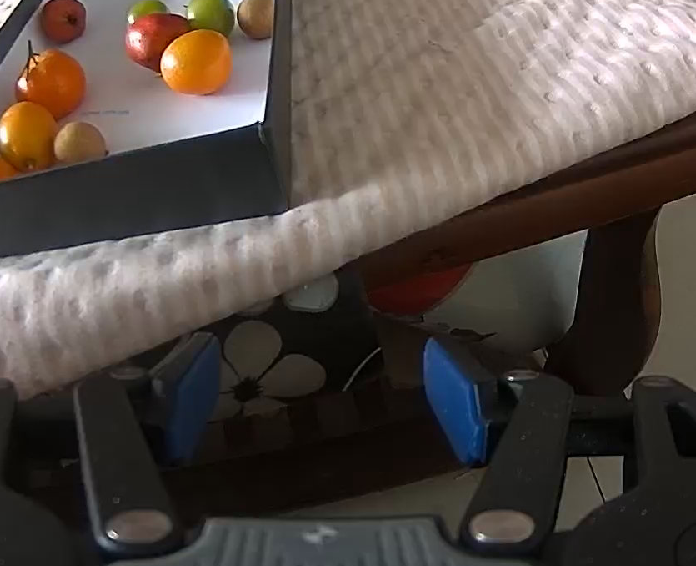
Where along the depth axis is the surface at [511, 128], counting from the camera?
Roughly 23.1 centimetres
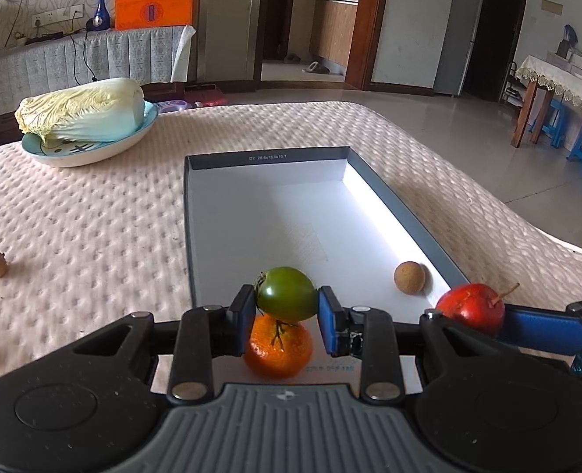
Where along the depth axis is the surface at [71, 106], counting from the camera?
Roughly 31.7 centimetres
